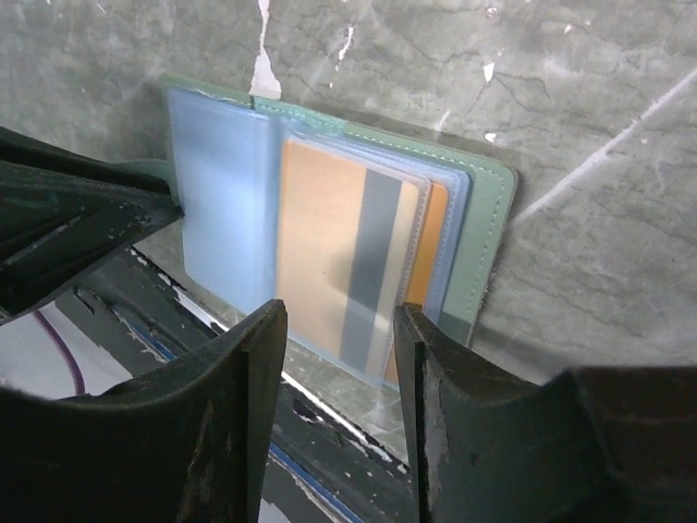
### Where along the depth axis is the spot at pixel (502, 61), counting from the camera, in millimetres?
116

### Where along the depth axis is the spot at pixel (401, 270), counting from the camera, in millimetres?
148

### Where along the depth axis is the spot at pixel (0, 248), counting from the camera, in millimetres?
167

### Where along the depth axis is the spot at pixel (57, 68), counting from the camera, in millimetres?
240

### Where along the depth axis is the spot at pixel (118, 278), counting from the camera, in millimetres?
287

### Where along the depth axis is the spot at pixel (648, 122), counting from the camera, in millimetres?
103

